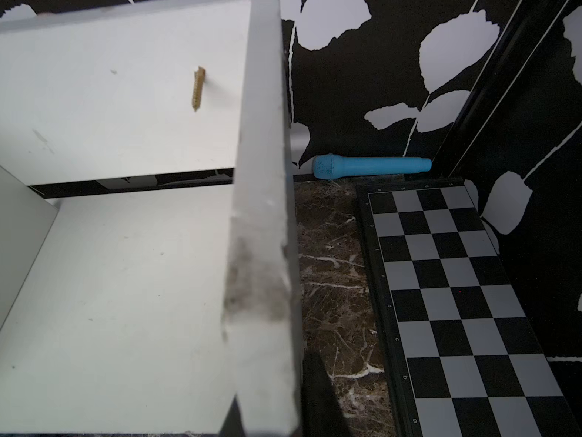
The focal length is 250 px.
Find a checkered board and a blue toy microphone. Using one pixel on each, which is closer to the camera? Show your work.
Checkered board: at (470, 376), depth ≈ 29.2 cm
Blue toy microphone: at (332, 165), depth ≈ 47.2 cm
Depths: 29.2 < 47.2
Closer to the camera: checkered board
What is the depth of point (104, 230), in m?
0.187
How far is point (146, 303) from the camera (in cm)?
15.8
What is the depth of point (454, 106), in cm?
40.2
